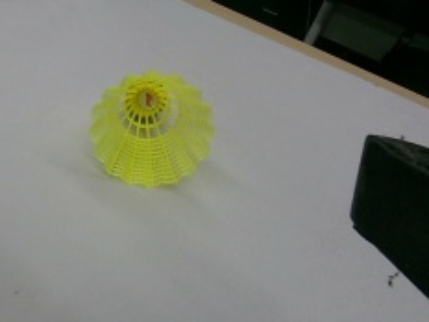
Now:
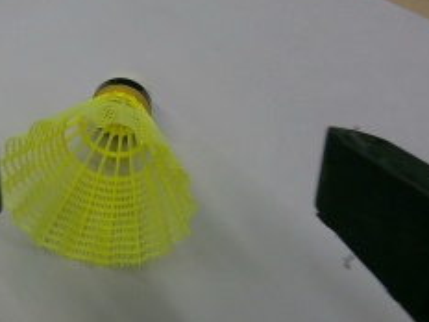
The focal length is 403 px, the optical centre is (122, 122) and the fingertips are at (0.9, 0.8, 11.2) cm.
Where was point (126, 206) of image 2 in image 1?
[159, 153]
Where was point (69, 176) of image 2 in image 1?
[120, 135]
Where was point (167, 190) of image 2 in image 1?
[190, 134]
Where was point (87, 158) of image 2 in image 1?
[128, 126]
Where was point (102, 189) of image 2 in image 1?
[140, 145]
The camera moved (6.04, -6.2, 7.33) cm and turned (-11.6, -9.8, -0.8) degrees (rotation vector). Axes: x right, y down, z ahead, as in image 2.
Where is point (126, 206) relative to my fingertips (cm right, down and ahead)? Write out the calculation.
Same point in image 1: (159, 153)
Lens distortion: small
With the camera's turn undone = (159, 153) rotated by (11.6, 9.8, 0.8) degrees = (231, 72)
Parallax in y = 72 − 206 = -134 px
Pixels from centre = 72 − 122 = -50 px
Depth = (focal length × move down − pixels from centre × move ahead) ÷ parallax = (403 × (-6.2) − (-50) × 7.33) ÷ (-134) = (-2498.6 − (-366.5)) ÷ (-134) = -2132.1 ÷ (-134) = 15.9 cm
Right of the camera = (x − centre x) × depth ÷ focal length = (126 − 122) × 15.9 ÷ 403 = 0.2 cm
Down from the camera = (y − centre y) × depth ÷ focal length = (206 − 122) × 15.9 ÷ 403 = 3.3 cm
From the fingertips = (right, down, depth) − fingertips = (0.2, 3.3, 15.9) − (0.9, 0.8, 11.2) = (-0.7, 2.5, 4.7) cm
Between the fingers? no
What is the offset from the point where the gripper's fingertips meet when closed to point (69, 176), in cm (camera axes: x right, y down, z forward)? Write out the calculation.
Same point in image 1: (120, 135)
Lens distortion: small
With the camera's turn undone = (120, 135) rotated by (11.6, 9.8, 0.8) degrees = (191, 53)
Parallax in y = 53 − 176 = -123 px
Pixels from centre = 53 − 122 = -69 px
Depth = (focal length × move down − pixels from centre × move ahead) ÷ parallax = (403 × (-6.2) − (-69) × 7.33) ÷ (-123) = (-2498.6 − (-505.77)) ÷ (-123) = -1992.83 ÷ (-123) = 16.2 cm
Right of the camera = (x − centre x) × depth ÷ focal length = (69 − 122) × 16.2 ÷ 403 = -2.1 cm
Down from the camera = (y − centre y) × depth ÷ focal length = (176 − 122) × 16.2 ÷ 403 = 2.2 cm
From the fingertips = (right, down, depth) − fingertips = (-2.1, 2.2, 16.2) − (0.9, 0.8, 11.2) = (-3.0, 1.4, 5.0) cm
Between the fingers? no
